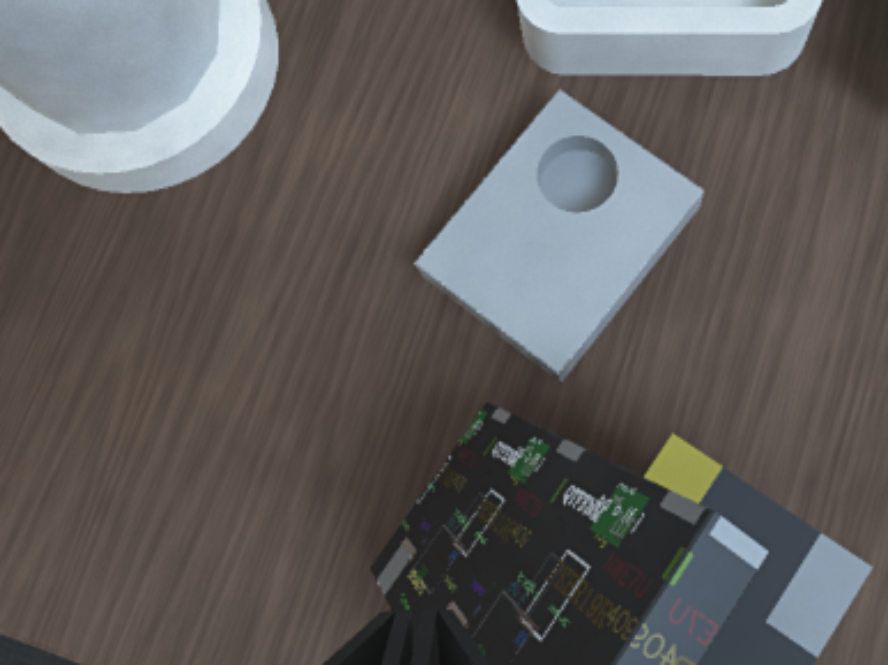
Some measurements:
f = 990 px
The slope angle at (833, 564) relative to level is 0 degrees.
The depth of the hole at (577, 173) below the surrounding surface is 1.1 cm.
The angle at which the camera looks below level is 75 degrees.
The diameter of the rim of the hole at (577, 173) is 2.4 cm.
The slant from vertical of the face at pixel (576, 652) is 27 degrees.
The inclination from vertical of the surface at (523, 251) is 90 degrees.
